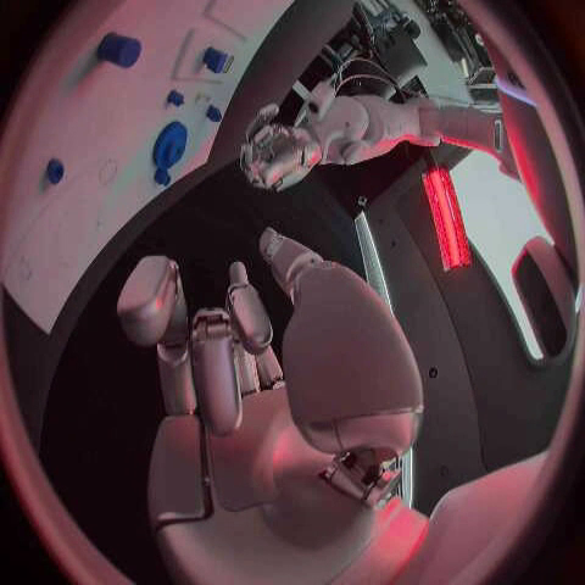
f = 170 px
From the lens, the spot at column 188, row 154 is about 23 cm away.
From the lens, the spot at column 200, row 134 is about 22 cm away.
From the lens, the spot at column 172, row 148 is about 16 cm away.
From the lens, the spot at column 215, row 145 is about 31 cm away.
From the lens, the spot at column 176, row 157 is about 18 cm away.
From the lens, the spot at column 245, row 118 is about 35 cm away.
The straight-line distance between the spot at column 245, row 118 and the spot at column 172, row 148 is 28 cm.
